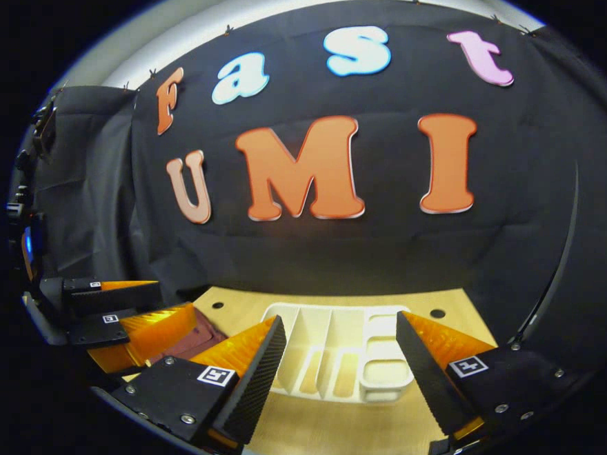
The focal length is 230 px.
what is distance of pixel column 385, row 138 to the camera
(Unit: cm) about 44.3 cm
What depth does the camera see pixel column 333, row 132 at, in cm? about 47.1 cm
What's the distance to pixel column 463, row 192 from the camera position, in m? about 0.425 m
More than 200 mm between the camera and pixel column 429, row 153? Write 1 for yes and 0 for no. 1
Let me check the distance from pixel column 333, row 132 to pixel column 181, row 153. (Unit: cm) about 52.6 cm
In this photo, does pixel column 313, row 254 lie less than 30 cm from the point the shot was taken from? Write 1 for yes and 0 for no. 0
